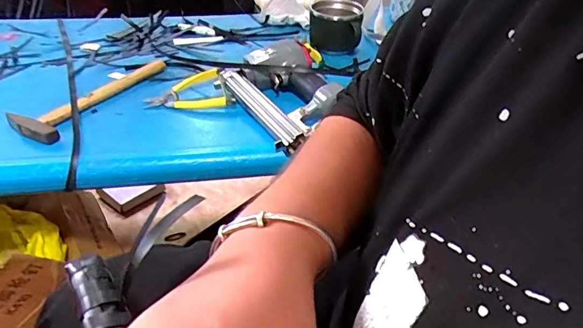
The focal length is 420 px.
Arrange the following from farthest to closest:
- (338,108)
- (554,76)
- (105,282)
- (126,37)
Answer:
(126,37)
(338,108)
(105,282)
(554,76)

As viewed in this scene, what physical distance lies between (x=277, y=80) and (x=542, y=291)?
22.76 inches

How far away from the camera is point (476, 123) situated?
0.182 m

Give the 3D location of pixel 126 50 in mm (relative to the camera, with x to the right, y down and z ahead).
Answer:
(-344, -236, 878)

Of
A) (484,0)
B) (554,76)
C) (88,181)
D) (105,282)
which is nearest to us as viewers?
(554,76)

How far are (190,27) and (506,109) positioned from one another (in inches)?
35.67

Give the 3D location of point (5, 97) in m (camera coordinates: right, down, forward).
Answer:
(-0.472, -0.110, 0.695)

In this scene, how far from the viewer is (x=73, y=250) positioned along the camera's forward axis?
76.8 centimetres

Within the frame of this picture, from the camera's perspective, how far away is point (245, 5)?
2.152 metres

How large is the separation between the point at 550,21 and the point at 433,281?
4.48 inches

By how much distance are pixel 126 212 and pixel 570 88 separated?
3.353 feet

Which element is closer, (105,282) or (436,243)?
(436,243)

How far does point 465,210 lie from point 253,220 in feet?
0.333

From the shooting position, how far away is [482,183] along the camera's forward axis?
0.175 meters

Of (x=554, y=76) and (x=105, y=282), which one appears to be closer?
(x=554, y=76)

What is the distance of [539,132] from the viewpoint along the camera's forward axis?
165 mm

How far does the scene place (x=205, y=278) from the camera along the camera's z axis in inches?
7.57

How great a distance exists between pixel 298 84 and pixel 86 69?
42.1 cm

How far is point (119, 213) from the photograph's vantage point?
102.5 cm

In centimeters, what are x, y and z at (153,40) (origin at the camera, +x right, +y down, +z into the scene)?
(-30.2, -27.0, 91.7)

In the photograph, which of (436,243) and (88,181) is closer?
(436,243)

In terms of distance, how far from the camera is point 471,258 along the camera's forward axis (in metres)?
0.168

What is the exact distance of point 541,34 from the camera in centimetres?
16.8
